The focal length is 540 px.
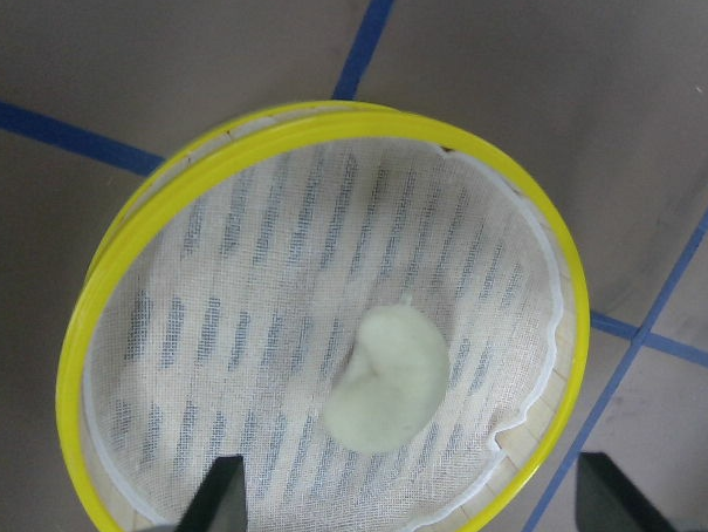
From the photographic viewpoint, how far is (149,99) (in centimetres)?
21.5

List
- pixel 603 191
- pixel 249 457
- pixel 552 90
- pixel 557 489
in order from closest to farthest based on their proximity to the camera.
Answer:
pixel 249 457, pixel 552 90, pixel 603 191, pixel 557 489

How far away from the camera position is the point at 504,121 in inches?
10.37

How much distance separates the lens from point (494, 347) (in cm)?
25.1

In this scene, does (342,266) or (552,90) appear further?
(552,90)

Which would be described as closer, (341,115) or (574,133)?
(341,115)

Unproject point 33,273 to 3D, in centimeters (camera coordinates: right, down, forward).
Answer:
(-13.2, 0.3, 22.5)

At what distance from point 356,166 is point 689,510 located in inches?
16.86

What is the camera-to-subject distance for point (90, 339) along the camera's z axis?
0.167 m

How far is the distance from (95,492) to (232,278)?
86 mm

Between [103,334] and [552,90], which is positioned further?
[552,90]

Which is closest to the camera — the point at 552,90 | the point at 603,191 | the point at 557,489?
the point at 552,90

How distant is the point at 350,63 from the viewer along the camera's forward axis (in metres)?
0.233

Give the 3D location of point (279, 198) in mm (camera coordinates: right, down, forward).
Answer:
(-28, -25, 201)

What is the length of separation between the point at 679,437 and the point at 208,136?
1.284ft

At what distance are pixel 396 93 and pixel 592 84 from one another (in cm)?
10.6

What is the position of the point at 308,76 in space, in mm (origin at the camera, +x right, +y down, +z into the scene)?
(-19, -80, 230)

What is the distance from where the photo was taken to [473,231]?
22.9 centimetres

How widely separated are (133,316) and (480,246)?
0.140m

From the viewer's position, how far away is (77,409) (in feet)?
0.570

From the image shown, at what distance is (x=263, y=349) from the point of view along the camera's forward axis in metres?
0.222

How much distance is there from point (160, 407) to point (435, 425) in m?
0.125

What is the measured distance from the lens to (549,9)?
25.1cm
